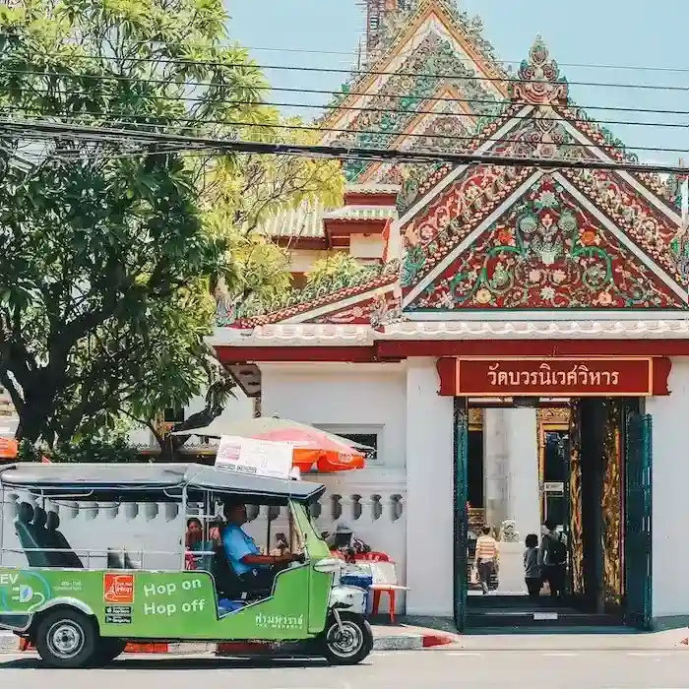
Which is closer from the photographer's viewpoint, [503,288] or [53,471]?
[53,471]

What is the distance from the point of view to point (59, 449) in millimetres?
24031

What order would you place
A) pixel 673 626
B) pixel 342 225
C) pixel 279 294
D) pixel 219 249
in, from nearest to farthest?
pixel 673 626 → pixel 219 249 → pixel 279 294 → pixel 342 225

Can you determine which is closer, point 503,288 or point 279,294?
point 503,288

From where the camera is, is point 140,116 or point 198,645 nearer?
point 198,645

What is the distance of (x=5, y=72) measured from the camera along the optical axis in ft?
67.9

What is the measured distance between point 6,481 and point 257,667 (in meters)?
3.10

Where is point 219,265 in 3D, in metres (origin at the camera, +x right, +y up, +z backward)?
(-1.94, 1.23, -23.22)

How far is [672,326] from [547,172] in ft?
8.15

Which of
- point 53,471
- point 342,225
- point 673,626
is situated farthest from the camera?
point 342,225

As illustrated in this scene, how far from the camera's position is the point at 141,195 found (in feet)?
69.5

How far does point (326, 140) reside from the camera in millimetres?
32562

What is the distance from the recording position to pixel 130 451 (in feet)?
82.1

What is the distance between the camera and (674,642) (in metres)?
17.6

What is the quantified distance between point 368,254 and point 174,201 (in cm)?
1169

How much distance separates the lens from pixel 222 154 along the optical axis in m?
22.5

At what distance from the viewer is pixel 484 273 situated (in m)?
18.7

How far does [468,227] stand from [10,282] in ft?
23.3

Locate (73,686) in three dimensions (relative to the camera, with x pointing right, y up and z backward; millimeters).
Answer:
(-2273, -2867, -12500)

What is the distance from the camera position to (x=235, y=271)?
77.9 feet

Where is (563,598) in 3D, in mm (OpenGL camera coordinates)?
(3475, -4037, -23656)

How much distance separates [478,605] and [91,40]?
10.1 metres

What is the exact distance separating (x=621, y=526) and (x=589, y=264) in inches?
141
